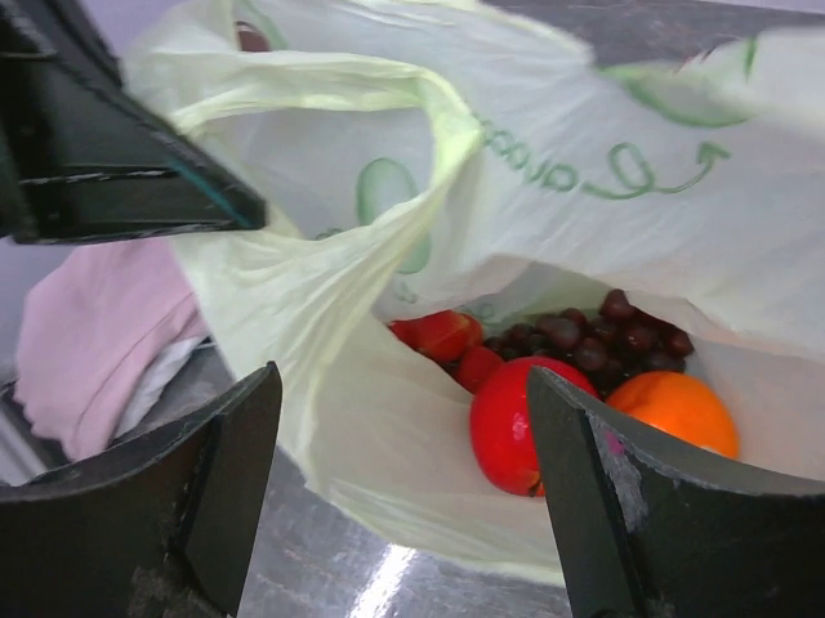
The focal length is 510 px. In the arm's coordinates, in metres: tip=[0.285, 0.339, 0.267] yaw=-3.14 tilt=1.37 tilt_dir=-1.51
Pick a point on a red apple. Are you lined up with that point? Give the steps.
Red apple: pixel (514, 419)
Spot straight below the gripper: (485, 472)
Offset right in the image ≈ 0.020 m
Offset up in the image ≈ 0.024 m
Image right, in the arm's axes = (cos(yaw), sin(yaw)) = (cos(-3.14), sin(-3.14)) = (-1.000, -0.002)
Image up, in the arm's axes = (-sin(yaw), cos(yaw)) = (0.002, -1.000)
Move = offset right * image right + offset up * image up = 0.020 * (-1.000, -0.002) + 0.024 * (0.002, -1.000) = (-0.020, -0.024) m
Target = tip + move = (0.285, 0.339) + (-0.020, -0.024) = (0.265, 0.315) m
Length of the move = sqrt((-0.020)^2 + (-0.024)^2) = 0.031 m
Lined up (within 0.02 m)? 0.031 >= 0.02, so no
